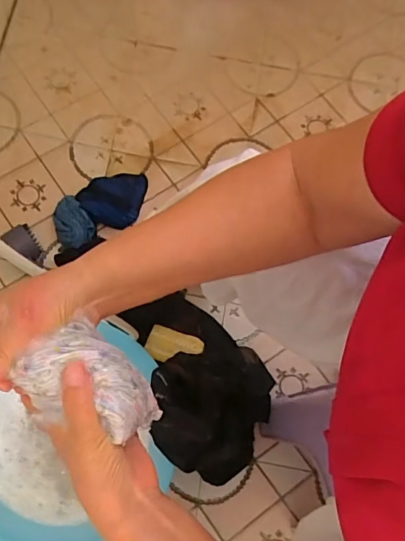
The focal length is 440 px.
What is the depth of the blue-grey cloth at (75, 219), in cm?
87.8
